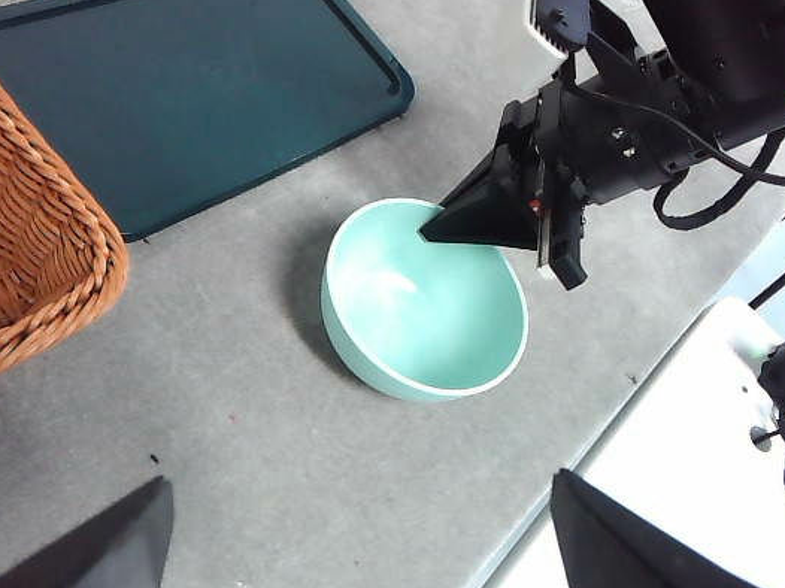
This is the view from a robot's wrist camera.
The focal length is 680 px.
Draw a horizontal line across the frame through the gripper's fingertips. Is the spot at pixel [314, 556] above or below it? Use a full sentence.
In the frame, the spot at pixel [314, 556] is below the gripper's fingertips.

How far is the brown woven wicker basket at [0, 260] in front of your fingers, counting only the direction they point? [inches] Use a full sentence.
Moving straight along its axis, the tool tip reaches the level of the brown woven wicker basket at [0, 260] after 8.5 inches.

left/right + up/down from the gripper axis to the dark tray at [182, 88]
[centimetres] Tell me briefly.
Shift 11.5 centimetres to the left and 6.3 centimetres up.

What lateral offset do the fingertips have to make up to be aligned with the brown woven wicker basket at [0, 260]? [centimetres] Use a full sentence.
Centering the tool tip on the brown woven wicker basket at [0, 260] calls for a sideways translation of 17.8 centimetres to the left.

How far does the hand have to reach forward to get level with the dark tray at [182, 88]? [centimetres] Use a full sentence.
In the gripper's forward direction, the gap from the tips to the dark tray at [182, 88] measures 34.5 centimetres.

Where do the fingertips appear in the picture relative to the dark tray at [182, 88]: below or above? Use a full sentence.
The fingertips appear below the dark tray at [182, 88] in the picture.

